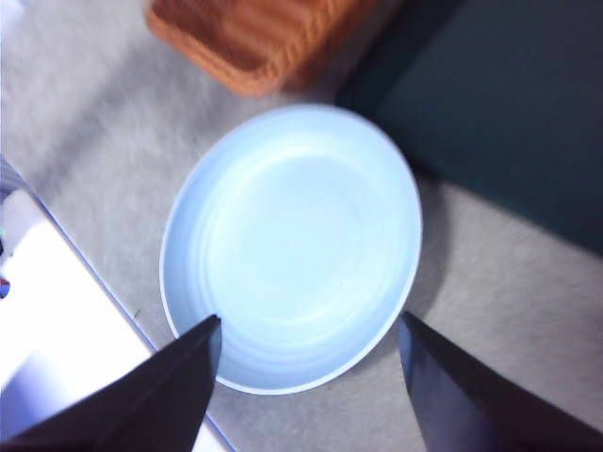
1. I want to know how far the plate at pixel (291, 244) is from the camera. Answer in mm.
312
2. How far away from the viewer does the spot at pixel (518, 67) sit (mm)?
273
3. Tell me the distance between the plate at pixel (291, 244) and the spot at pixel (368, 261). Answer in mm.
62
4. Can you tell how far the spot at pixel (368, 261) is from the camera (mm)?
282
